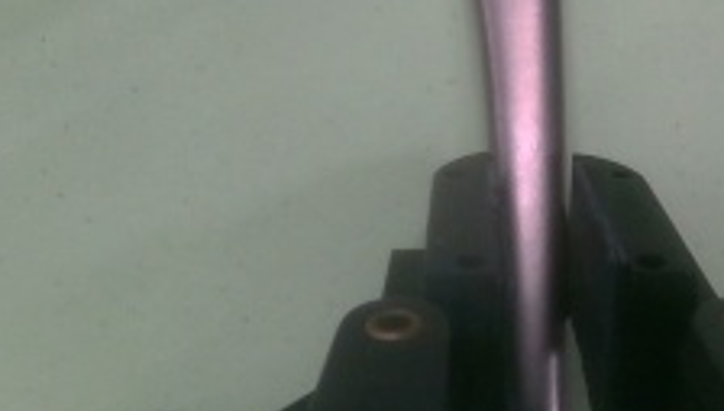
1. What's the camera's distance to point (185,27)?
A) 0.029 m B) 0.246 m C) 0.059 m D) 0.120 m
D
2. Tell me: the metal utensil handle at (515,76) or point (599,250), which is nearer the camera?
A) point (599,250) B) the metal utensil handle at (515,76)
A
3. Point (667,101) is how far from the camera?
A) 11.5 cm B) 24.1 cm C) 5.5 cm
A
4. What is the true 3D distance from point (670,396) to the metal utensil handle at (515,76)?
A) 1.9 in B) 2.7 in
A
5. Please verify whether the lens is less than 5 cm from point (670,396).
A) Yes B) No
B
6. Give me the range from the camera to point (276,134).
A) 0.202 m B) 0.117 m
B
